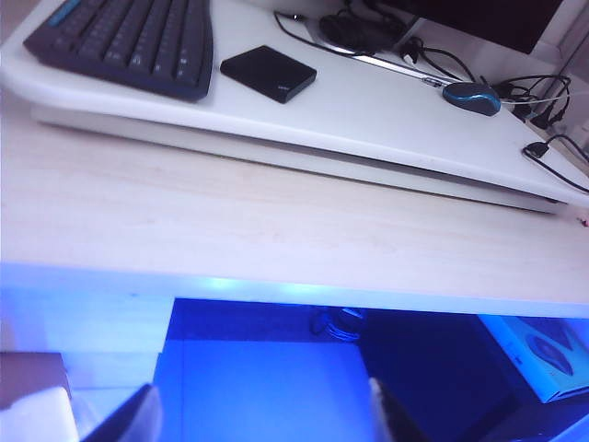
Prompt: Which direction and how far sideways to align the fingertips with the keyboard seen at (130,38)? Don't use digits.
Response: left six inches

Prompt: Going by the picture from the wrist, should the gripper shift up or shift down to point at the keyboard seen at (130,38)?
Response: up

Prompt: Check whether the end effector's approach axis comes within 0.6 inches of the drive seen at (269,73). (yes/no)
Response: no

Prompt: what is distance of the keyboard seen at (130,38) to the camera
Don't use digits.
Response: fifteen inches

